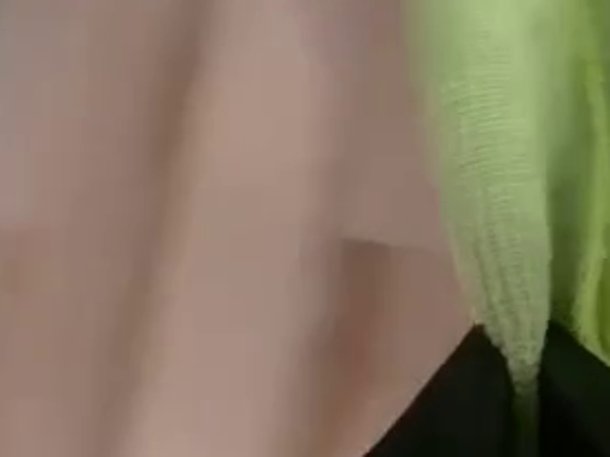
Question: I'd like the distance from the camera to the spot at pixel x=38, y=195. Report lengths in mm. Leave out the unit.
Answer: 187

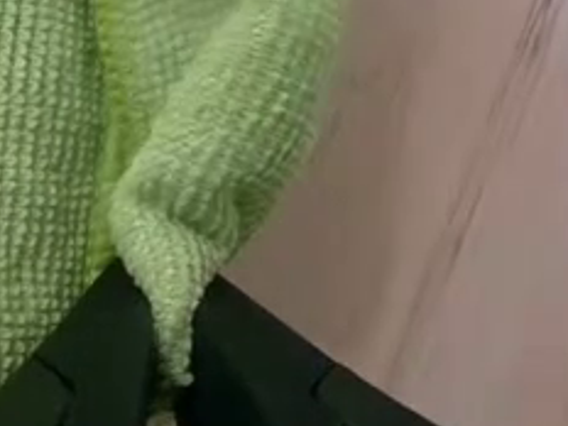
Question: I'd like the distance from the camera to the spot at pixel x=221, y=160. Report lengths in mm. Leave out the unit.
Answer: 99

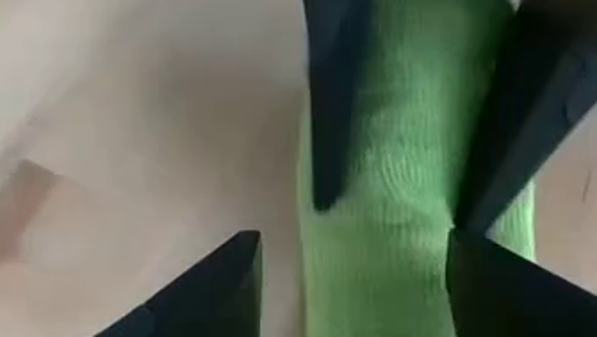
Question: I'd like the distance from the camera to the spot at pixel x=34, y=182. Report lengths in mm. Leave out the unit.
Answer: 146

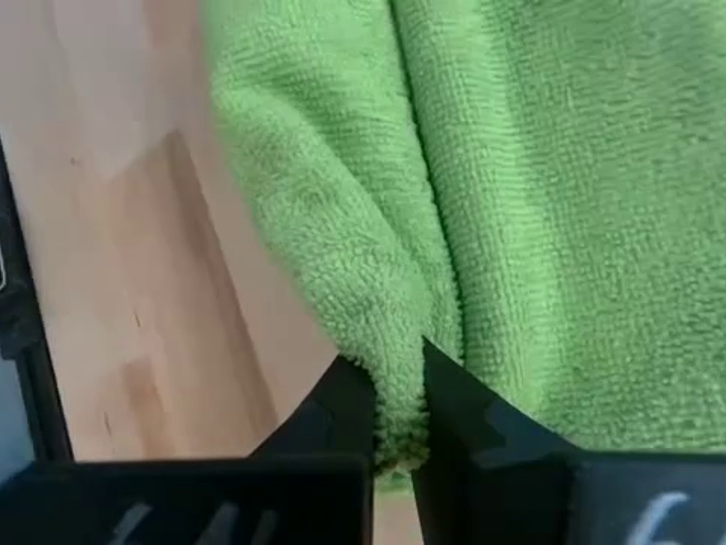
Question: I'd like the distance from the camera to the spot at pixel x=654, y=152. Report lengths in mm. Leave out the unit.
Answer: 110

